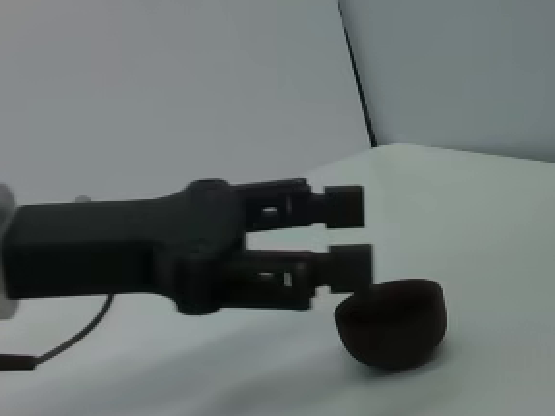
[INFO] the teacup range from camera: 50.8 cm
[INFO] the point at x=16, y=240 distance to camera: 47.3 cm
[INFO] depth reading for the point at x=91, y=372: 62.8 cm
